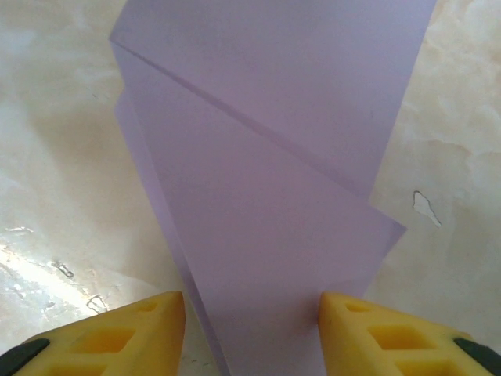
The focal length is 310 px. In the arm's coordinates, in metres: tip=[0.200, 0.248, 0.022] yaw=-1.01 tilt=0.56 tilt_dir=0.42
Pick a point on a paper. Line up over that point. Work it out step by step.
Paper: pixel (317, 70)
Where the gripper would land: (248, 296)
Gap right in the picture ≈ 0.026 m
Gap up in the picture ≈ 0.083 m
Picture right, in the arm's axes = (cos(yaw), sin(yaw)) = (cos(-1.01), sin(-1.01)) = (0.532, -0.847)
Picture up, in the arm's axes = (-sin(yaw), cos(yaw)) = (0.847, 0.532)
Move = gap right × picture right + gap up × picture up = 0.026 × (0.532, -0.847) + 0.083 × (0.847, 0.532) = (0.084, 0.022) m
Target = tip + move = (0.200, 0.248) + (0.084, 0.022) = (0.284, 0.270) m
Distance to move = √(0.084² + 0.022²) = 0.087 m
Lined up before the move (within 0.02 m)? 0.087 ≥ 0.02, so no
